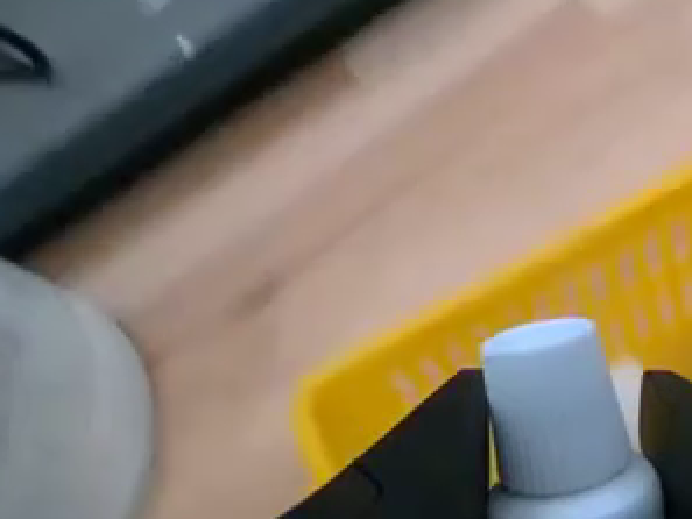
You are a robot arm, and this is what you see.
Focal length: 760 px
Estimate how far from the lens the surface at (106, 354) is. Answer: 234 millimetres
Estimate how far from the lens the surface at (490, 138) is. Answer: 230 millimetres
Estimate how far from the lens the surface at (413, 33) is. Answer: 258 millimetres
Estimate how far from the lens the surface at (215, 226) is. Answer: 257 millimetres
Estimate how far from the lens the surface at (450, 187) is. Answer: 229 millimetres
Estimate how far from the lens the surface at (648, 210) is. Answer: 144 millimetres
